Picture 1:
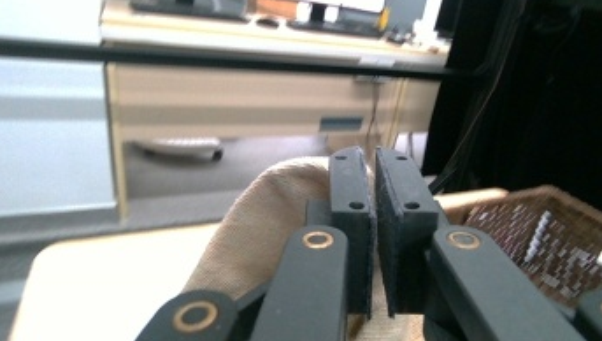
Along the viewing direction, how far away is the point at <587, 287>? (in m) ~0.43 m
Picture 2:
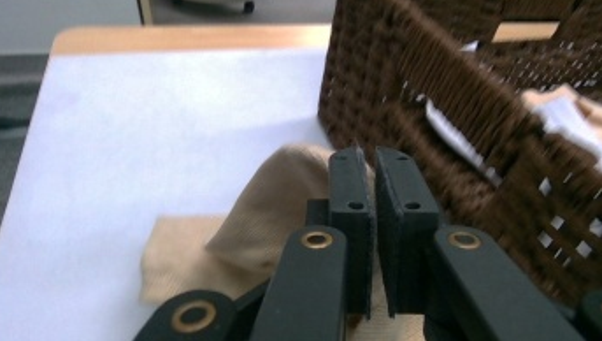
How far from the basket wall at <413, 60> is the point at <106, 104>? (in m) ~0.23 m
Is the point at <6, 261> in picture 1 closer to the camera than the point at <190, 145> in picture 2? no
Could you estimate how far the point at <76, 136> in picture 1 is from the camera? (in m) ~1.31 m
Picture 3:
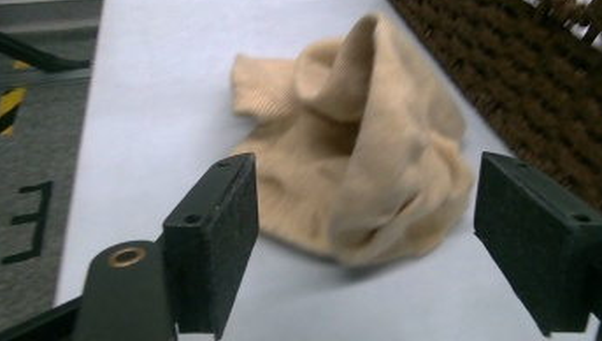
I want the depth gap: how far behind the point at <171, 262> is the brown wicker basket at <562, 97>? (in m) ~0.08 m
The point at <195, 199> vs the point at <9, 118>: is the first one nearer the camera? yes
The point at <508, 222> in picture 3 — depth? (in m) ~0.08 m
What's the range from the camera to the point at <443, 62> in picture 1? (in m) ~1.71 m
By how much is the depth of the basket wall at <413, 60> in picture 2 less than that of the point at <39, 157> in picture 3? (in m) 0.81 m
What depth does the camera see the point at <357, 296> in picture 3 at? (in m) ~0.14 m
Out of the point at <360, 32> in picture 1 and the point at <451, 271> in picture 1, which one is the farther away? the point at <360, 32> in picture 1
